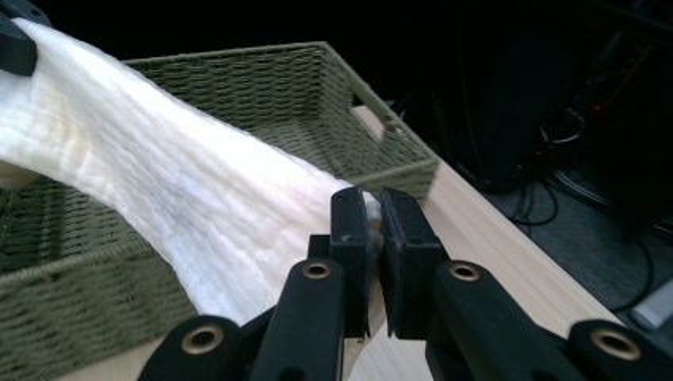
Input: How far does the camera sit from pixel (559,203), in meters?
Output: about 1.489 meters
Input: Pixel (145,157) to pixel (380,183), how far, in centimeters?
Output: about 19.2 centimeters
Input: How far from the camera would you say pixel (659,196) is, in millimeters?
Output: about 1099 millimeters
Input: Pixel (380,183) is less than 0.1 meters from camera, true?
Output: no
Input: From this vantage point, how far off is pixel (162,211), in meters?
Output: about 0.136 meters
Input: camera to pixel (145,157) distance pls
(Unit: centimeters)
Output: about 13.5 centimeters
